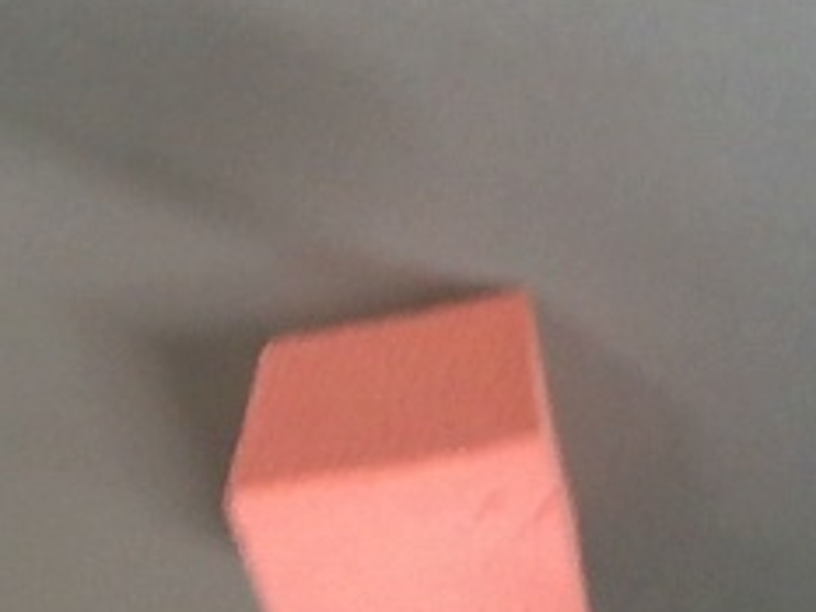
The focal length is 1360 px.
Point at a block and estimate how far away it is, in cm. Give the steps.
Pixel: (415, 515)
Edge pixels: (240, 552), (570, 486)
Size in pixels = √((570 - 240)² + (552 - 486)²) = 337 px
Physical size ≈ 6.3 cm
Distance = focal length · physical size / size in pixels = 1360 · 6.3 / 337 = 25.4 cm
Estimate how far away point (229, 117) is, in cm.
27.3
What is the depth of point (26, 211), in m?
0.284
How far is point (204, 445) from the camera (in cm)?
30.9
